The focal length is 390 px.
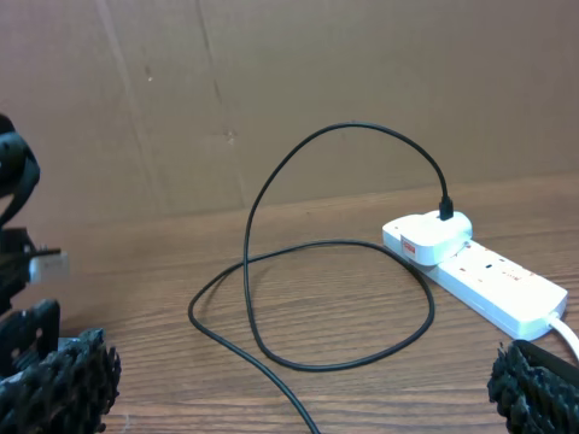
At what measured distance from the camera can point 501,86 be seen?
1.733 feet

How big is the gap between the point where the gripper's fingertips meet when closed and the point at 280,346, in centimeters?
27.4

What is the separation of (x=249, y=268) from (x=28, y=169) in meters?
0.247

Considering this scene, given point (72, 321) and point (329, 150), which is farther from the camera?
point (329, 150)

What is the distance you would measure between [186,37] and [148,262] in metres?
0.317

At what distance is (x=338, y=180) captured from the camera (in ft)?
2.035

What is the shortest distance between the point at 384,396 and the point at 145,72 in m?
0.536

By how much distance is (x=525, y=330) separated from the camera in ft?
0.981

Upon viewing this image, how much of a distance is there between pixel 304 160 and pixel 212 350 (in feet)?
1.108

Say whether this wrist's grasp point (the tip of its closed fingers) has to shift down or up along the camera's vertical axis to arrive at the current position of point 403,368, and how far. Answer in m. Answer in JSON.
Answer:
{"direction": "down", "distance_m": 0.087}

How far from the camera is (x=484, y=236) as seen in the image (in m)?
0.450

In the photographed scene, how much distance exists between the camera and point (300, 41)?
54.0 cm

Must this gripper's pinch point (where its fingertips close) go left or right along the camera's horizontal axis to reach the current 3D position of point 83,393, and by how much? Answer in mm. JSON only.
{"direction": "left", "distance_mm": 48}

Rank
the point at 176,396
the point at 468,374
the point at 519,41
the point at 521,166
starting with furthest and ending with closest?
the point at 521,166 → the point at 519,41 → the point at 176,396 → the point at 468,374

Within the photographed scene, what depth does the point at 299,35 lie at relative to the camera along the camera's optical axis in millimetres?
536

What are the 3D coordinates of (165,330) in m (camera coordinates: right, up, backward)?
(-0.125, -0.116, -0.407)

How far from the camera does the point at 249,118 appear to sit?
59.6 cm

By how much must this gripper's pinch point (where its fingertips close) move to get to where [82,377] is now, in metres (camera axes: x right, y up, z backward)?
(-0.048, 0.002, 0.013)

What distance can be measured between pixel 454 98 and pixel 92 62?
0.529 metres

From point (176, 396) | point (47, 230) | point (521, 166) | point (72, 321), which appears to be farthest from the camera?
point (47, 230)

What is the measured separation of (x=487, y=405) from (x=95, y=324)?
391mm

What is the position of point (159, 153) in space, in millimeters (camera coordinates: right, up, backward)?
(-206, 101, -640)

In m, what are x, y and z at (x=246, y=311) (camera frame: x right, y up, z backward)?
(-0.043, -0.098, -0.411)

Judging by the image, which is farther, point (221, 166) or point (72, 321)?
point (221, 166)

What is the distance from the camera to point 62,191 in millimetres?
693

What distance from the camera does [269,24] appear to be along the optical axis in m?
0.535

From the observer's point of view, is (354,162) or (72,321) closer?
(72,321)
